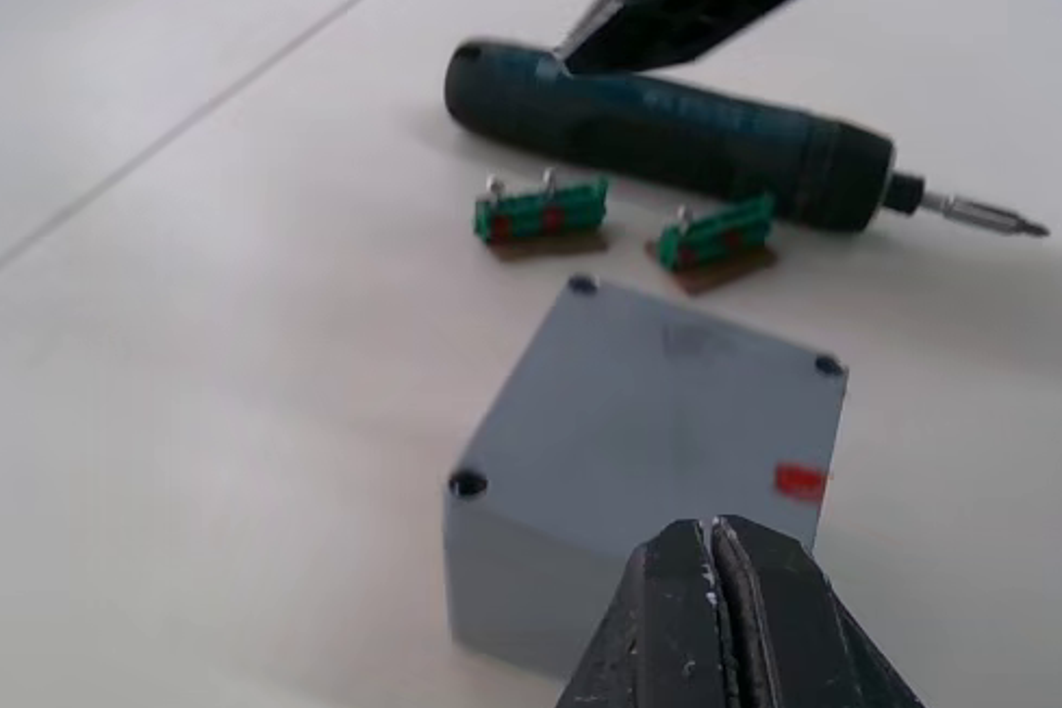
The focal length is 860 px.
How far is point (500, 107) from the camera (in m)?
0.319
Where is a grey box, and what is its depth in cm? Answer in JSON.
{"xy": [648, 413], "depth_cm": 18.6}
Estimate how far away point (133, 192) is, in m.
0.295
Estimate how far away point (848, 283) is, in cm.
31.8
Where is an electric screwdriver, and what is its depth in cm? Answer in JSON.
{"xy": [656, 131], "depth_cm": 31.4}
